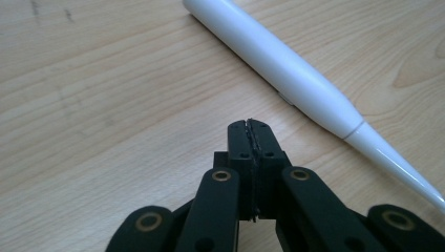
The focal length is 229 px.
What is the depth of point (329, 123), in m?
0.135
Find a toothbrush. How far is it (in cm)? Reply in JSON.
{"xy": [293, 79], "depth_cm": 14.2}
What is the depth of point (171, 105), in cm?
14.6
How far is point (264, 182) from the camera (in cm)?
7.8
